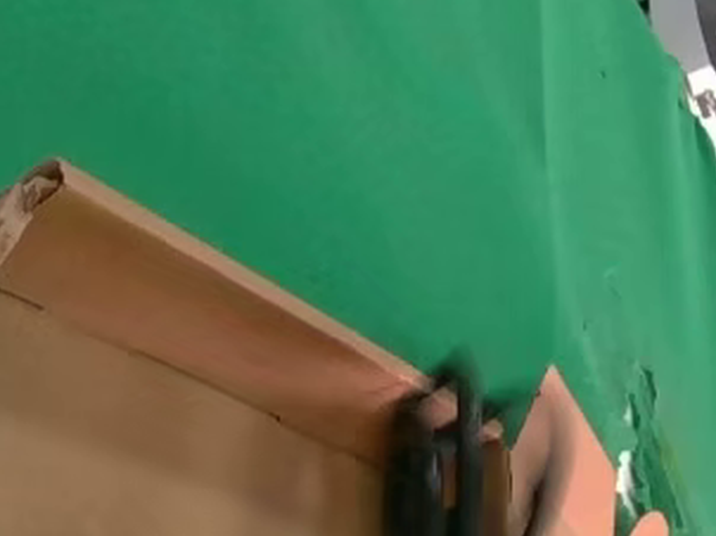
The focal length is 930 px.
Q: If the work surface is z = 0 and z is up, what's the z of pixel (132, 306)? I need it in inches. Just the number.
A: 0.8
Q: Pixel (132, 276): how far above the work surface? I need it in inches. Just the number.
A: 1.2
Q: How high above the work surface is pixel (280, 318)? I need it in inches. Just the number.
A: 1.7
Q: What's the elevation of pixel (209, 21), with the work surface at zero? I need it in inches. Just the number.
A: 0.0
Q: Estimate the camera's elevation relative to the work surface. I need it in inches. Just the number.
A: 8.3
